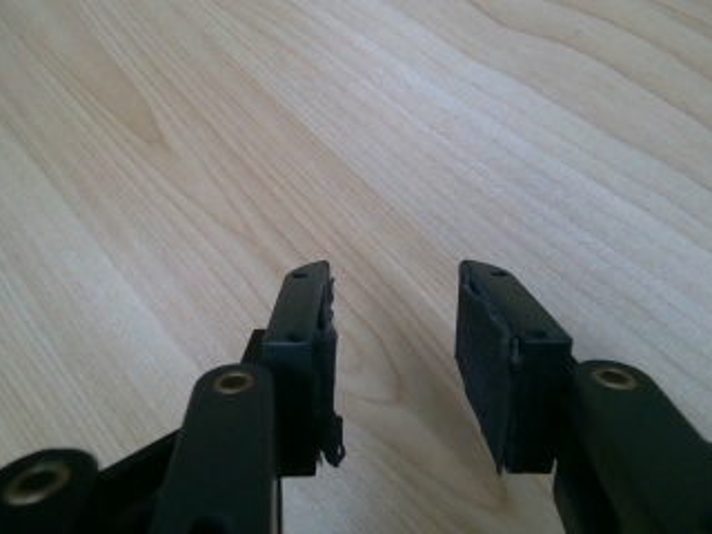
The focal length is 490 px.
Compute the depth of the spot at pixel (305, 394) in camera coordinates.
7.3 cm

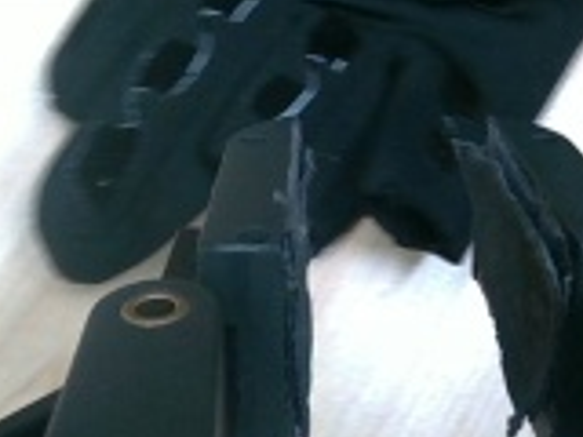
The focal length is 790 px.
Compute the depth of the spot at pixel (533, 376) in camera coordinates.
8.9 cm

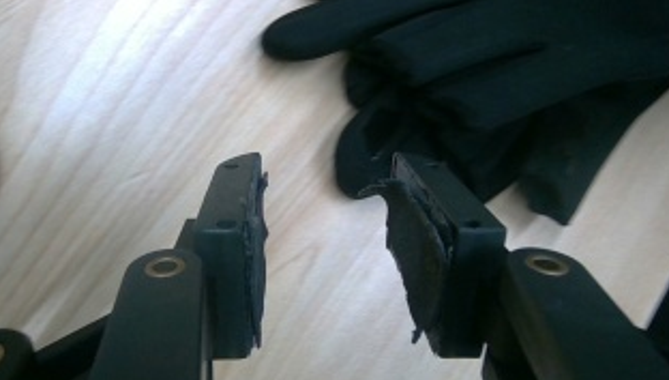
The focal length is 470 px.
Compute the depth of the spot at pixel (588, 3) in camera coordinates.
19.8 cm

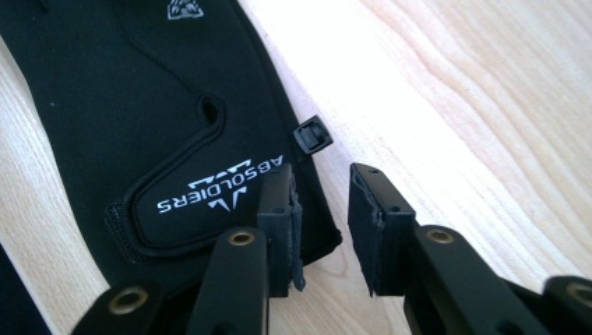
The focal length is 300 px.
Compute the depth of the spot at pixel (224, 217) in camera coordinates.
10.2 cm

